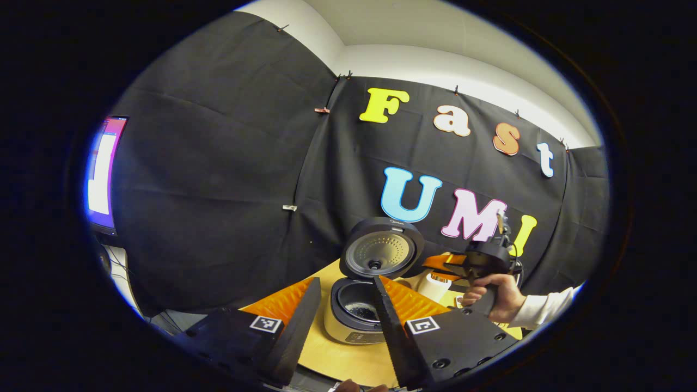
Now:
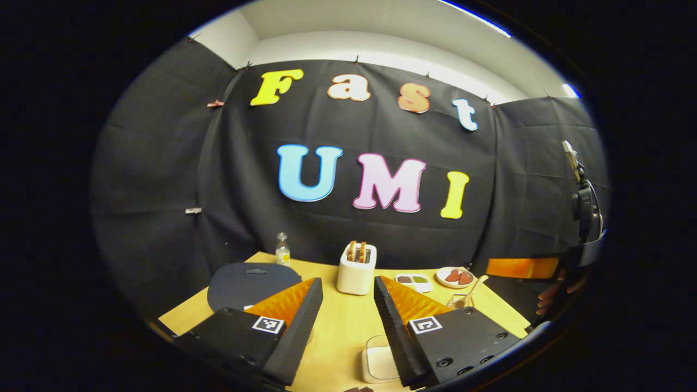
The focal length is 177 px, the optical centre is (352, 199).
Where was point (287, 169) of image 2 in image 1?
[390, 190]
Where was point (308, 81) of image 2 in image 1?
[413, 105]
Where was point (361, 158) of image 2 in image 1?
[457, 192]
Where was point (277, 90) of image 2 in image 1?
[386, 110]
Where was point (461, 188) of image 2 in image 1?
[529, 230]
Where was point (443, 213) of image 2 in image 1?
[509, 251]
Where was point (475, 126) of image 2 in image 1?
[551, 173]
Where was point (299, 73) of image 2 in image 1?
[405, 95]
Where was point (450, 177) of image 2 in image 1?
[523, 219]
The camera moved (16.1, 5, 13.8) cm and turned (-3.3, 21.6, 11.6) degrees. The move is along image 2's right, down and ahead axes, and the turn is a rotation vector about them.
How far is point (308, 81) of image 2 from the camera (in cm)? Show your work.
Match in image 1: (413, 105)
Lens distortion: too large to triangulate
Estimated depth ≈ 82.3 cm
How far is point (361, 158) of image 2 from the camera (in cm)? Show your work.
Match in image 1: (457, 192)
Lens distortion: too large to triangulate
Estimated depth ≈ 84.8 cm
